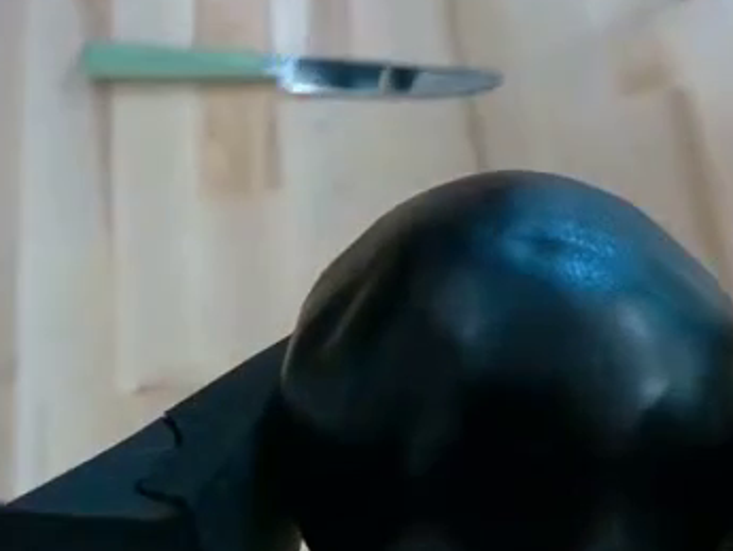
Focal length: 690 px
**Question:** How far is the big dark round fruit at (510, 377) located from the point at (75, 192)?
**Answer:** approx. 34.2 cm

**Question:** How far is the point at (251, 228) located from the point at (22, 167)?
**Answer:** approx. 12.4 cm

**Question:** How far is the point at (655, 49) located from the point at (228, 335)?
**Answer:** approx. 27.1 cm

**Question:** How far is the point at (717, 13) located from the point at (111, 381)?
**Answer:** approx. 37.2 cm

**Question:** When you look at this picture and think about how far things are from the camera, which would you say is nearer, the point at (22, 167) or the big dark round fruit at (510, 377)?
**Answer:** the big dark round fruit at (510, 377)

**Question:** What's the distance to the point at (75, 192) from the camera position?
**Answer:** approx. 36.5 cm

